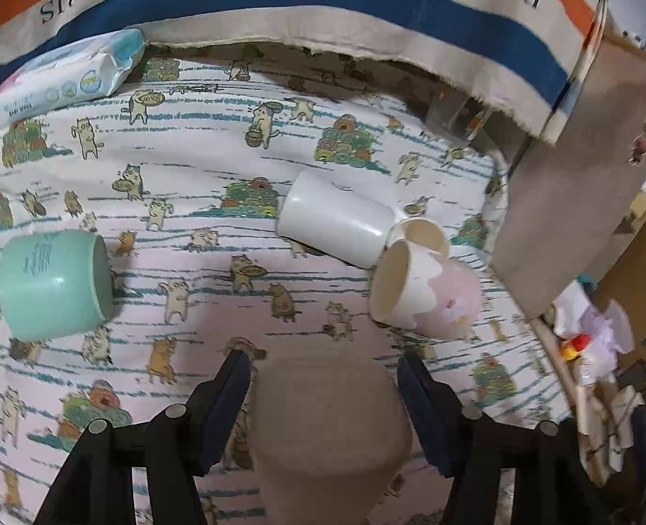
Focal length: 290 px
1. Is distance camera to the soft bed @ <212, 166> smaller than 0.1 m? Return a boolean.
false
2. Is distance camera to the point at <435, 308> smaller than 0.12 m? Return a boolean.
false
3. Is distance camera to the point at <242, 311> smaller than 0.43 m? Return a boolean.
true
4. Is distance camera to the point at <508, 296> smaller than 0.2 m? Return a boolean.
false
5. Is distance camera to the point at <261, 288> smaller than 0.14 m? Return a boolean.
false
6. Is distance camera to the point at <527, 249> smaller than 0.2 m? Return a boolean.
false
